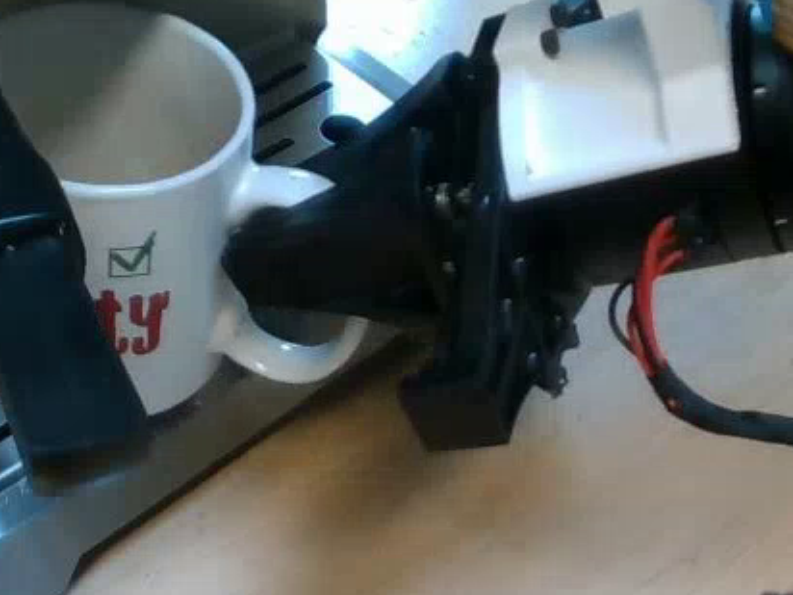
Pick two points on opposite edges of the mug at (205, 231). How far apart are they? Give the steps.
True span ≈ 11.5 cm
Edge pixels: (107, 5), (269, 377)
Apparent span = √((269 - 107)² + (377 - 5)²) = 406 px
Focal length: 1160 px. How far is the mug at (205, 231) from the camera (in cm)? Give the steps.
Depth = focal length · true span / apparent span = 1160 · 11.5 / 406 = 32.9 cm
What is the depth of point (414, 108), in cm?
29.6
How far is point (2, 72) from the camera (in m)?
0.329
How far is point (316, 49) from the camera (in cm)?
49.1
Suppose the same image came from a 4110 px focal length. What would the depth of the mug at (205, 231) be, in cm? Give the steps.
Depth = focal length · true span / apparent span = 4110 · 11.5 / 406 = 116.4 cm
